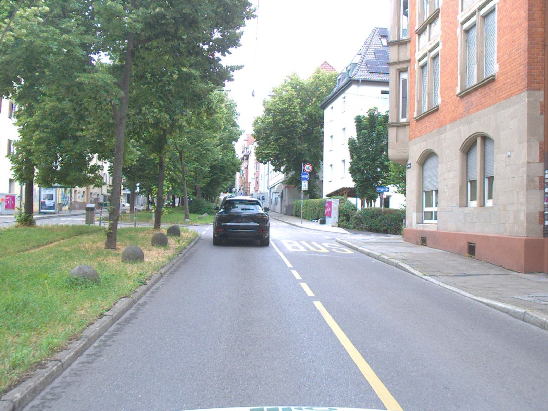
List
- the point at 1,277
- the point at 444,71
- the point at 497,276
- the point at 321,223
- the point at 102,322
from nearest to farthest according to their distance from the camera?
the point at 102,322 < the point at 1,277 < the point at 497,276 < the point at 444,71 < the point at 321,223

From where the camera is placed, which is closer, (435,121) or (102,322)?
(102,322)

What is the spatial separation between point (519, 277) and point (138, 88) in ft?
36.0

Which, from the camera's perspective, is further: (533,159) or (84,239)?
(84,239)

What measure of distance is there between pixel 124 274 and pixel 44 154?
32.7ft

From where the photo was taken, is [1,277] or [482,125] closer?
[1,277]

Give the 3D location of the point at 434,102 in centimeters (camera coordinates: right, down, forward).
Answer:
(578, -354, 1997)

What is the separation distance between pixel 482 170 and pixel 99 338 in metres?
12.8

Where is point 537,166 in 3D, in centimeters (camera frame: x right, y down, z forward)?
(620, -88, 1310)

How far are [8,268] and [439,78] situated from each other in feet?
50.3

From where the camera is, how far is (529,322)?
8028 mm

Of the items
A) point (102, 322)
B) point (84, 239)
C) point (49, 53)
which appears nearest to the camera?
point (102, 322)

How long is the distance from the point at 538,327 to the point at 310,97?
58283 mm

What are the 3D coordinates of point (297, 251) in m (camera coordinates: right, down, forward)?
(0.76, 1.41, 17.88)

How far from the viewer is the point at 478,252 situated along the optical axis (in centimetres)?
1558

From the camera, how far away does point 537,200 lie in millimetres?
13111

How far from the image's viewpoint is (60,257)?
12.0 meters

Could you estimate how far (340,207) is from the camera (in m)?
37.5

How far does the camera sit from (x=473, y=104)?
16.3m

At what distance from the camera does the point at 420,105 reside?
21.2 m

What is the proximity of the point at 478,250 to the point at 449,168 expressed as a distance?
342 cm

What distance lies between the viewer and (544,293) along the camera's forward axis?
10139 millimetres

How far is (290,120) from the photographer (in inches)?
2234
